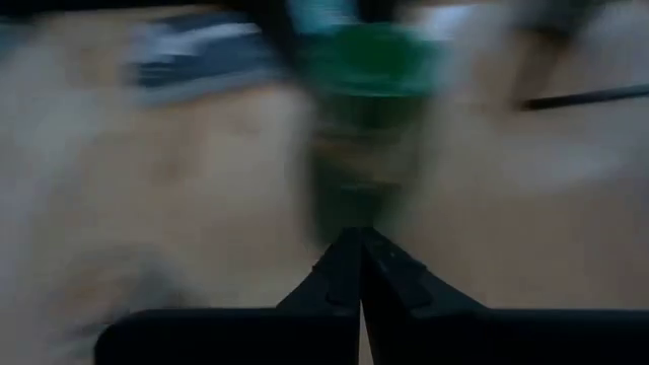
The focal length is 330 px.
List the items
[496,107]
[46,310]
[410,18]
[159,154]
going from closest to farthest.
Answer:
[46,310] → [159,154] → [496,107] → [410,18]

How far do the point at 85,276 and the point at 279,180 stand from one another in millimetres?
114

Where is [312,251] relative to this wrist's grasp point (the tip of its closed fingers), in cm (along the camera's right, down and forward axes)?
(-1.9, 1.8, 6.7)

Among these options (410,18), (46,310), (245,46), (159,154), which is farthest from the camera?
(410,18)

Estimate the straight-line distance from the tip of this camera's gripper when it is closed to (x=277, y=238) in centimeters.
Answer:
8.3

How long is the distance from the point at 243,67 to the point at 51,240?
0.183 meters

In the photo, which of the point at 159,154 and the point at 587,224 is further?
the point at 159,154

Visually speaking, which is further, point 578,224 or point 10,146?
point 10,146

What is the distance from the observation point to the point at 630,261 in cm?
17.2

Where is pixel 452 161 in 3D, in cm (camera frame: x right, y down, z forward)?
(8.3, -1.5, 21.9)

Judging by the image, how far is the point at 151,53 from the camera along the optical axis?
293mm

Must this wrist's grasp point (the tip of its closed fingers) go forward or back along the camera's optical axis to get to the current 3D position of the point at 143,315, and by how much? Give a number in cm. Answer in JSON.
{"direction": "back", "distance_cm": 7.4}

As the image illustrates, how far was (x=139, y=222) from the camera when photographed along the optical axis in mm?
190

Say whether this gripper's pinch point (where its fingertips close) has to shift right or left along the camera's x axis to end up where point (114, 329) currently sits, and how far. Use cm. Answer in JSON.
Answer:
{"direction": "left", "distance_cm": 3.4}

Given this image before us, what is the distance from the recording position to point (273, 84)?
0.278 meters

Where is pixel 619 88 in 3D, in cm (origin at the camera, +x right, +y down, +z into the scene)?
(24.1, -7.9, 27.1)

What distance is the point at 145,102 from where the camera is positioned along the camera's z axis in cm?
26.2

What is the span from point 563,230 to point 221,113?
0.240m

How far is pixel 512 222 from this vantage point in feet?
0.616

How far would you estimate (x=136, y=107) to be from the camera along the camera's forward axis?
0.259m

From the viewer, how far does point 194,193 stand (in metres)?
0.203

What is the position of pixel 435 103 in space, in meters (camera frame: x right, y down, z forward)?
(0.084, -0.063, 0.259)

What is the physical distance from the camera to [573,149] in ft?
0.740

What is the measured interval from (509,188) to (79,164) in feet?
0.921

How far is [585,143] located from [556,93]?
5.8cm

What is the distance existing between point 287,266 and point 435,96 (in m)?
0.181

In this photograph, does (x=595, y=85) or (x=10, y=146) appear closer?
(x=10, y=146)
